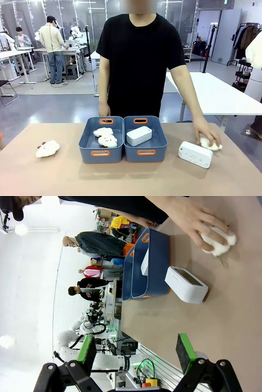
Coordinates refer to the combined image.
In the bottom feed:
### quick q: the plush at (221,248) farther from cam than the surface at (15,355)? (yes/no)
no

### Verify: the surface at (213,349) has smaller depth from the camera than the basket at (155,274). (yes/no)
yes

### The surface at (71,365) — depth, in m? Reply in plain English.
Along the camera's viewing axis, the surface at (71,365) is 0.097 m out.

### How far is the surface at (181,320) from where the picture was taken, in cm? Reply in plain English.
The distance between the lens and the surface at (181,320) is 45.1 cm.

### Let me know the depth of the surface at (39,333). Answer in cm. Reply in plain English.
Relative to the camera, the surface at (39,333) sits at a depth of 385.1 cm.

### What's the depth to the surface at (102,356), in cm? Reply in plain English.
The surface at (102,356) lies at roughly 100.9 cm from the camera.

